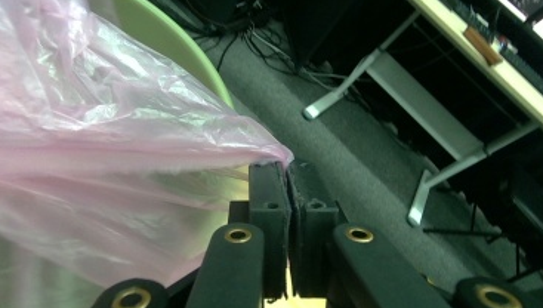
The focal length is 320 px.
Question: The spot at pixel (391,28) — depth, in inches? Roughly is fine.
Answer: It's roughly 65in from the lens.

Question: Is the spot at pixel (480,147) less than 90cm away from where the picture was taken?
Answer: No.

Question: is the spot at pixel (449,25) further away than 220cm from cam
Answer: No.

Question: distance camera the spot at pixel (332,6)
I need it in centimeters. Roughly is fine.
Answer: Somewhere near 151cm.

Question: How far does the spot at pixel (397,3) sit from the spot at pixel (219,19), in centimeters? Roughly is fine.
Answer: Around 86cm, point to point.

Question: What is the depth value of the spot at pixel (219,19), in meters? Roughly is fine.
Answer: 1.55m, roughly.

